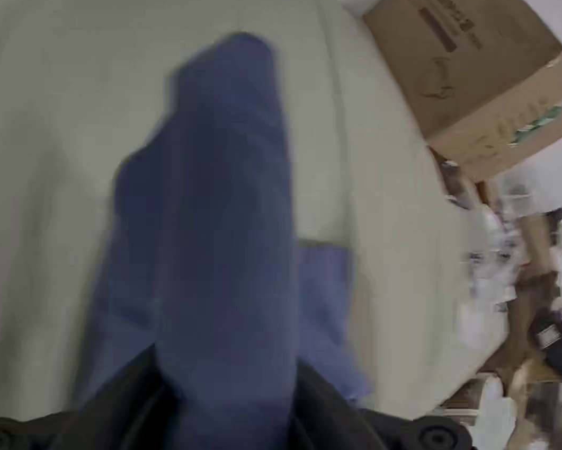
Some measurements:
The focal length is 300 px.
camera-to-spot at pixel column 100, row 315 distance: 17.5 centimetres
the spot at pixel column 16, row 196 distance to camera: 15.6 centimetres
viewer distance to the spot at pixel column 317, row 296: 29.9 centimetres
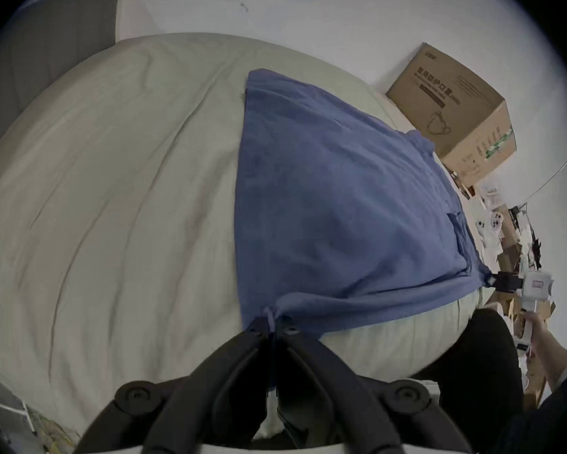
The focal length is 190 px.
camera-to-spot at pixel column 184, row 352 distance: 9.1 centimetres
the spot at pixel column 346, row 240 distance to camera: 16.9 centimetres
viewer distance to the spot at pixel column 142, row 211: 12.2 centimetres
